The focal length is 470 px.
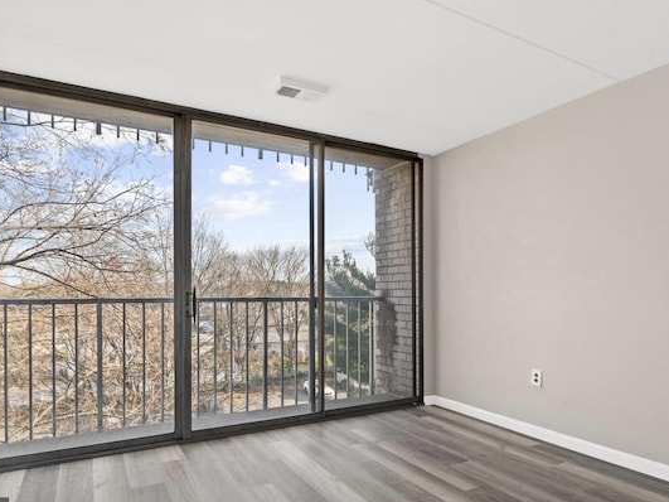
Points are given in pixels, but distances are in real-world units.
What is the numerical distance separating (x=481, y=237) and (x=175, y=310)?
2406mm

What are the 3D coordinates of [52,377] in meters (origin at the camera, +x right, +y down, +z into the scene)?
(-1.85, 0.83, 3.00)

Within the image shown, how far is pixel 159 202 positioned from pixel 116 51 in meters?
1.05

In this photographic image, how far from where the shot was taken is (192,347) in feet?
10.6

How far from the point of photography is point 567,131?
3.14m

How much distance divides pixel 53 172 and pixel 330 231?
6.59ft

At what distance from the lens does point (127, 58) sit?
8.20ft

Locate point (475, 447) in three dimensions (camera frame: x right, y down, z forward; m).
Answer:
(0.93, 1.29, 3.07)

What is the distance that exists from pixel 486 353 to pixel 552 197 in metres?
1.29

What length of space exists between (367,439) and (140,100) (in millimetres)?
2747

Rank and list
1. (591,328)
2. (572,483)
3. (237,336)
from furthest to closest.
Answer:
(237,336) → (591,328) → (572,483)

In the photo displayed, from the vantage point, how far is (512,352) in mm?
3470

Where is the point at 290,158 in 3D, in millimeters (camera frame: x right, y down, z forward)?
(-362, -755, 3802)

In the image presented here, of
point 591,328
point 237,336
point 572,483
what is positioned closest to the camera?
point 572,483

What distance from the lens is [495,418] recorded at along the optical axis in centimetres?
356

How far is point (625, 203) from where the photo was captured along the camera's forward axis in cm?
279

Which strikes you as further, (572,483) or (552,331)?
(552,331)

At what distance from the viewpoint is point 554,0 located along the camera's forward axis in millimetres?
2049

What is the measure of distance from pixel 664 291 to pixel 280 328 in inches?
105

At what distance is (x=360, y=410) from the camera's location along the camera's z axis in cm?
385

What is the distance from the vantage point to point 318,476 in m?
2.59

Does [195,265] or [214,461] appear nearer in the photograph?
[214,461]
